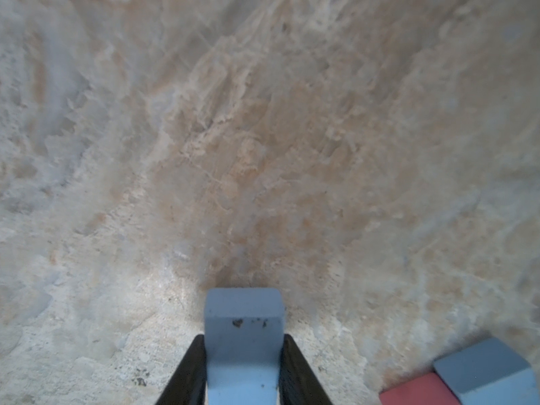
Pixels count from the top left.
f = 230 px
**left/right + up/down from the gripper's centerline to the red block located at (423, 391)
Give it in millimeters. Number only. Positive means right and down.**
84, 28

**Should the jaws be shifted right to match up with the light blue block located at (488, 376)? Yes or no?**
Yes.

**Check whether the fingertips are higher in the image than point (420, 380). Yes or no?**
Yes.

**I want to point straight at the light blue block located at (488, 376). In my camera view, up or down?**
down

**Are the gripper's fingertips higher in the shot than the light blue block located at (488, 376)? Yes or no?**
Yes.

